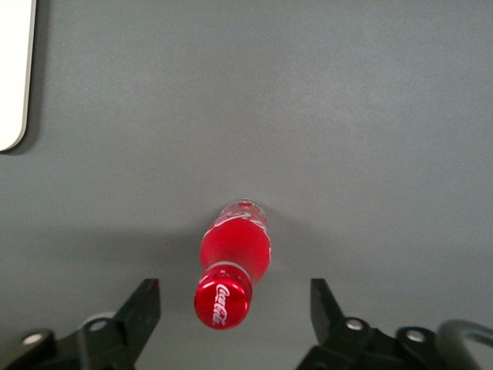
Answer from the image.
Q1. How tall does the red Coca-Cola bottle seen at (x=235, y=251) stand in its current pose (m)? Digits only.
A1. 0.187

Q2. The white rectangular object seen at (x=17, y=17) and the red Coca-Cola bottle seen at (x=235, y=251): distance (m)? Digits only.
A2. 0.342

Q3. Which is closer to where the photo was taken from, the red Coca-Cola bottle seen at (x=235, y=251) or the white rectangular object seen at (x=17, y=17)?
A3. red Coca-Cola bottle

